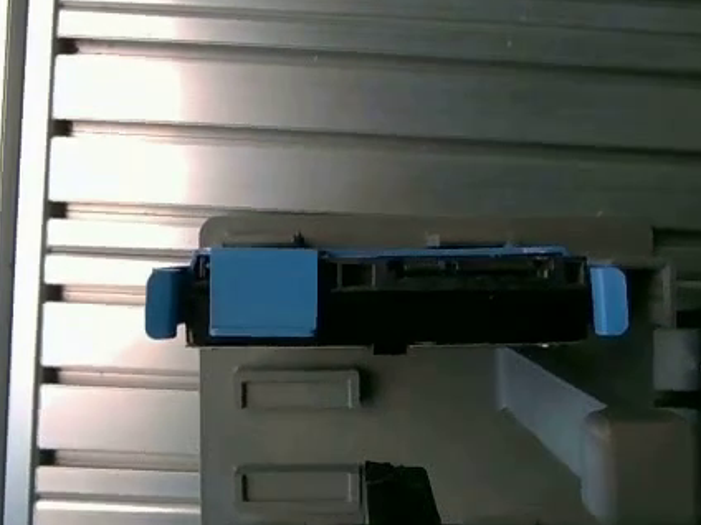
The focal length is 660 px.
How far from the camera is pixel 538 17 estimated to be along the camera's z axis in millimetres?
313

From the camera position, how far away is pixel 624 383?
316 mm

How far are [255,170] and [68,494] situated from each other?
18.0 centimetres

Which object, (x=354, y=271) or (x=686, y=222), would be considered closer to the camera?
(x=354, y=271)

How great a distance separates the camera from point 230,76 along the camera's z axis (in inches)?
12.24

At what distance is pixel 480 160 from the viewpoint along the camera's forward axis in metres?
0.315

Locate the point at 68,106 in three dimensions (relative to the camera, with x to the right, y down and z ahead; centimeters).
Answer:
(-13.5, -7.5, 31.0)

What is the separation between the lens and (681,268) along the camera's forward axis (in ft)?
1.050

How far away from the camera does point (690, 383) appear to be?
32.1 cm

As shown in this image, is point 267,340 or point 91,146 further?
point 91,146

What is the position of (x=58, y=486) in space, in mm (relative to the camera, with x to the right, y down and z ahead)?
(-140, 107, 318)

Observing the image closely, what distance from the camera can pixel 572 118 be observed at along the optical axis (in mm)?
315

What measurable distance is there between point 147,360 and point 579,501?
0.716 ft

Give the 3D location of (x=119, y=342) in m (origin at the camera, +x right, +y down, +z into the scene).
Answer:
(-0.110, 0.038, 0.315)

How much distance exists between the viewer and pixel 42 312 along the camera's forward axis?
1.035 ft

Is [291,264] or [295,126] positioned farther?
[295,126]

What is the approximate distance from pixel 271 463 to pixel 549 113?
214 millimetres

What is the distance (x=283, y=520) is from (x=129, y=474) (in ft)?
0.253

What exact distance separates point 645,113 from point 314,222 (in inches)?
6.73

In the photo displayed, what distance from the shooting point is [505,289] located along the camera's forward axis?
163 mm

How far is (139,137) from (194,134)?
26 mm
